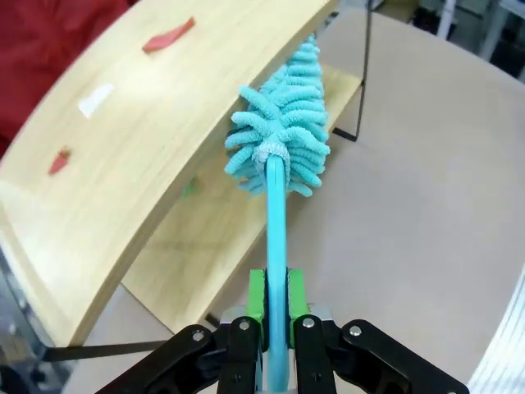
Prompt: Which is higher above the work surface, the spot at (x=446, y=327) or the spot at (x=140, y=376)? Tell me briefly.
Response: The spot at (x=140, y=376) is higher.

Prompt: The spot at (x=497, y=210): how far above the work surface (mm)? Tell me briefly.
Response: Its height is 0 mm.

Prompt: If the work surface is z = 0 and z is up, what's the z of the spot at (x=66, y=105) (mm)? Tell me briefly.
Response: Its height is 341 mm.

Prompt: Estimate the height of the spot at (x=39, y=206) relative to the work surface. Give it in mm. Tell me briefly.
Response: It's 342 mm up.

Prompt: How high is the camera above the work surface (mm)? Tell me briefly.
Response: It's 469 mm up.

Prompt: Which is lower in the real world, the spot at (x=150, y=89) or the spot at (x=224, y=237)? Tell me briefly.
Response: It's the spot at (x=224, y=237).

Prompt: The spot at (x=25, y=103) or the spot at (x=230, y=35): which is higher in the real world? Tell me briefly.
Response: It's the spot at (x=230, y=35).

